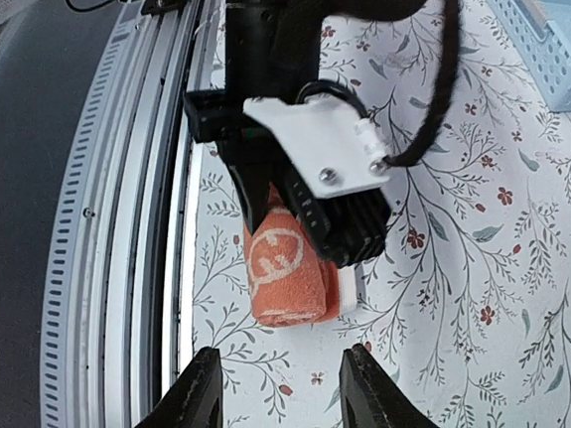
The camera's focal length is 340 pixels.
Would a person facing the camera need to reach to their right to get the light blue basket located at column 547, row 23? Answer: no
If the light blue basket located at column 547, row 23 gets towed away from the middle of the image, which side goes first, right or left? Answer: right
